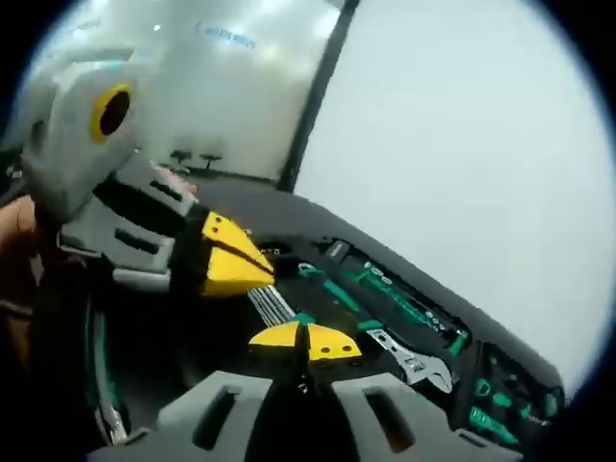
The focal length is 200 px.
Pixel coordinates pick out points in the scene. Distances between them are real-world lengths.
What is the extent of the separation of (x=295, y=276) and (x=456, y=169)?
462 mm

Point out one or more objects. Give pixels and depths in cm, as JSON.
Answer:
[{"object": "adjustable wrench", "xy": [409, 359], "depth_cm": 12.5}]

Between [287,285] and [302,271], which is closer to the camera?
[287,285]

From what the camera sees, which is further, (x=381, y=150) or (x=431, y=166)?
(x=381, y=150)

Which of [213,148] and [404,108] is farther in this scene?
[213,148]

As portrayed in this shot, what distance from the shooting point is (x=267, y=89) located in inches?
24.32

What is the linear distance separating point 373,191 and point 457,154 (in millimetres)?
272

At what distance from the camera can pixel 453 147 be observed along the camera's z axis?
0.38 metres

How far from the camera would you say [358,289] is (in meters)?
0.21

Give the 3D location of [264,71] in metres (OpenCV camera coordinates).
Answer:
(-0.152, -0.584, 0.569)

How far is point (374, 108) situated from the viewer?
1.787 feet

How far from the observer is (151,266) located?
7.6 centimetres

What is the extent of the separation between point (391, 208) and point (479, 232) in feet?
0.84

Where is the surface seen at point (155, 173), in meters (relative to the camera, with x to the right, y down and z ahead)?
(-0.096, -0.037, 0.101)

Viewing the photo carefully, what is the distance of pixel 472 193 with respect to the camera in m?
0.36

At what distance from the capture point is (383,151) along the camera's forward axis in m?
0.54

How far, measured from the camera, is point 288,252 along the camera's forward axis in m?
0.24

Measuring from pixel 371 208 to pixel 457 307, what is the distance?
0.38 metres
